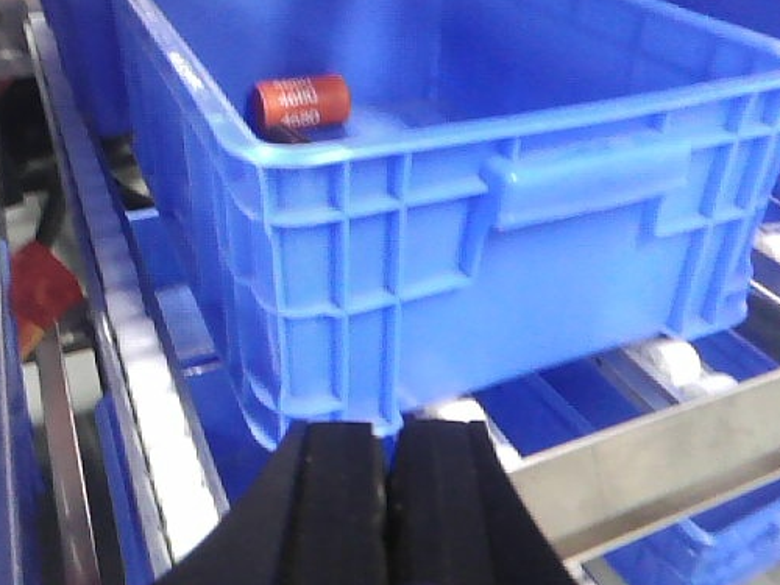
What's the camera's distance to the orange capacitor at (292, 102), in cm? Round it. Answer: About 67cm.
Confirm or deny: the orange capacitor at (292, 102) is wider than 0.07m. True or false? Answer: False
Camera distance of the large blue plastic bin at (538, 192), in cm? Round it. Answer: About 34cm from the camera.
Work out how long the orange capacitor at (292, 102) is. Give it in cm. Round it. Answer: I'd put the orange capacitor at (292, 102) at 9cm.
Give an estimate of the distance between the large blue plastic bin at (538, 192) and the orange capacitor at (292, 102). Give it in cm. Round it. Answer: ~37cm
